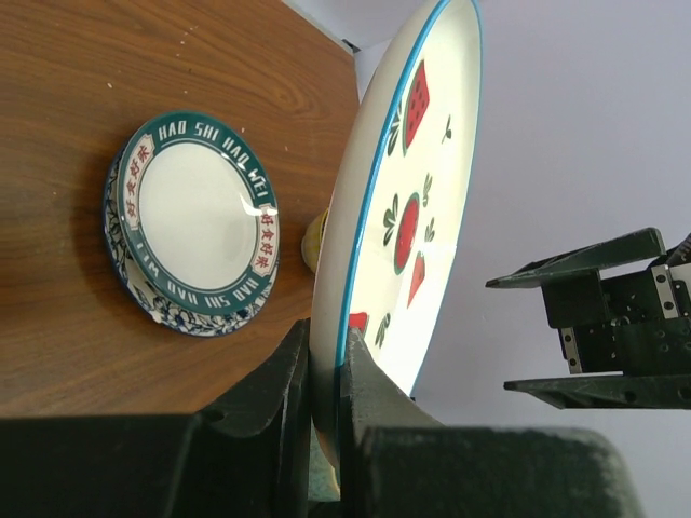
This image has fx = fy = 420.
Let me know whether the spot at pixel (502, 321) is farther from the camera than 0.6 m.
Yes.
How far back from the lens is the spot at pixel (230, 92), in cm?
The camera is 50.3 cm from the spot at pixel (230, 92).
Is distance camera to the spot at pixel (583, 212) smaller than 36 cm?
No.
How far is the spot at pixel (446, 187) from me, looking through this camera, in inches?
The camera is 10.0 in from the spot at pixel (446, 187).
